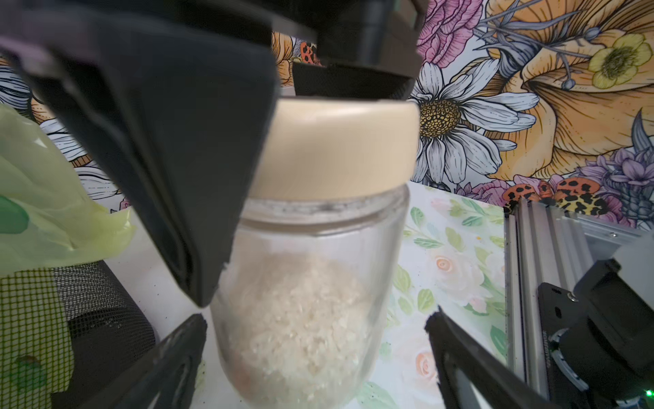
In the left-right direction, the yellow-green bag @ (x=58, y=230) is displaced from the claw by 17 cm left.
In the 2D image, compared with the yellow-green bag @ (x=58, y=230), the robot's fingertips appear lower.
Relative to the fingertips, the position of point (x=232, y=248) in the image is higher.
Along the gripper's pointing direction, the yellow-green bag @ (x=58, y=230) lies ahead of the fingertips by 6 cm.
